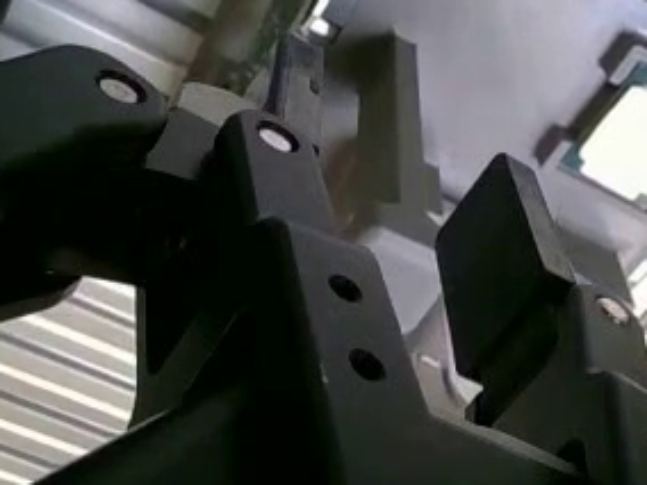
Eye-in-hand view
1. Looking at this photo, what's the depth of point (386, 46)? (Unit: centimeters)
33.9 centimeters
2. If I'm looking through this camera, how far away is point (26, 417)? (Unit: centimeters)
49.0 centimeters
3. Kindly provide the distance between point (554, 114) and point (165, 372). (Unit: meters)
0.287 meters
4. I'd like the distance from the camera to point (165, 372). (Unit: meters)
0.102 meters
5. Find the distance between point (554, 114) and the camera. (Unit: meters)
0.359 meters
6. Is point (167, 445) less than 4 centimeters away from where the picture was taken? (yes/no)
No
